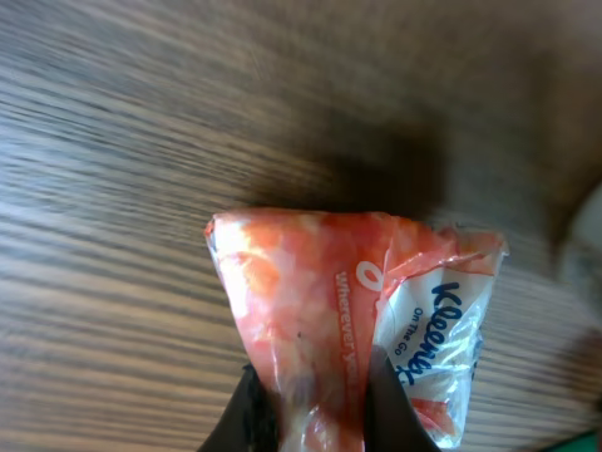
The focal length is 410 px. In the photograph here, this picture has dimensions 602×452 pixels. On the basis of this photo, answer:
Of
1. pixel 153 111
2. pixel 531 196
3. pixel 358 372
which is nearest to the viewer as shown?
pixel 358 372

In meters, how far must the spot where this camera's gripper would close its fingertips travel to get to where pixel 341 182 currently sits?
0.048

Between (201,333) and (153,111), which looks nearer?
(153,111)

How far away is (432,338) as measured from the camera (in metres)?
0.088

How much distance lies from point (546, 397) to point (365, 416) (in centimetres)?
17.1

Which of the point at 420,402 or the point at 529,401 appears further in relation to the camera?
the point at 529,401

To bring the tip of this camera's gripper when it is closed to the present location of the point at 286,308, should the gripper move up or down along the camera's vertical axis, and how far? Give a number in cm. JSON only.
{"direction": "up", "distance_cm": 1.8}

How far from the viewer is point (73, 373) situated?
138 millimetres

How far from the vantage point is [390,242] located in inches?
3.16

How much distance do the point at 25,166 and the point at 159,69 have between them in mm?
40

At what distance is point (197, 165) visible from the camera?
104 millimetres

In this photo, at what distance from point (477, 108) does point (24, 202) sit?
0.380ft

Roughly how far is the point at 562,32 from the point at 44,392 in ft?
0.614

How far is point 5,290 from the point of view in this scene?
4.61 inches

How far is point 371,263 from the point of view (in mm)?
78

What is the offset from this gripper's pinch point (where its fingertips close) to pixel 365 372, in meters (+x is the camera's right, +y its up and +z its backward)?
(0.006, 0.007, 0.020)

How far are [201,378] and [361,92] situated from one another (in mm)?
111

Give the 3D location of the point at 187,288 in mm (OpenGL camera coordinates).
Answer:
(-34, -19, -124)

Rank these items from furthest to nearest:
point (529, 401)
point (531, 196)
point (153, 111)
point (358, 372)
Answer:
point (529, 401), point (531, 196), point (153, 111), point (358, 372)

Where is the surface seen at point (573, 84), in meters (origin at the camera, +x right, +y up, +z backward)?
(0.073, 0.038, -0.102)

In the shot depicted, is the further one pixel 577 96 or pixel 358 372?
pixel 577 96

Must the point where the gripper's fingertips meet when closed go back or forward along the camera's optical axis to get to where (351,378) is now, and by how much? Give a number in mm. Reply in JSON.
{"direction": "back", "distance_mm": 19}

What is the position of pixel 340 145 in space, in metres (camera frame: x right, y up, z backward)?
(0.010, 0.021, -0.104)

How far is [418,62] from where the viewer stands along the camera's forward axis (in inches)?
3.75

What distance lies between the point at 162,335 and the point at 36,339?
3.6 centimetres

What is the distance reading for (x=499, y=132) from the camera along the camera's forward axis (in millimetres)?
107

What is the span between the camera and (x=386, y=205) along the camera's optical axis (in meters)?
0.115
